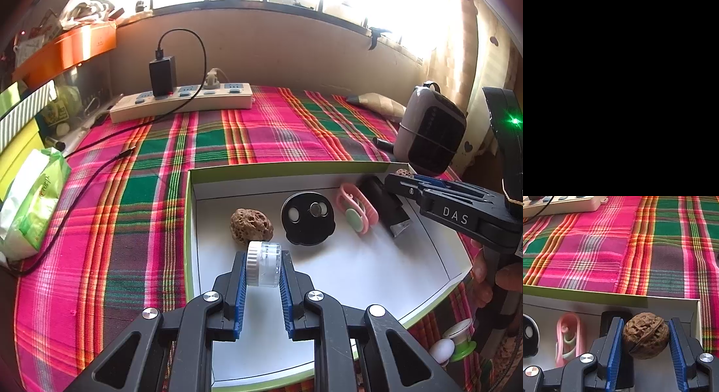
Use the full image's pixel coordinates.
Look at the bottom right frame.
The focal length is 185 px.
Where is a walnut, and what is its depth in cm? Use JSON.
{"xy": [646, 335], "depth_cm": 10.4}
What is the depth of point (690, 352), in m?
0.083
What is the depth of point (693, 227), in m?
0.251
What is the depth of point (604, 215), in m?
0.288
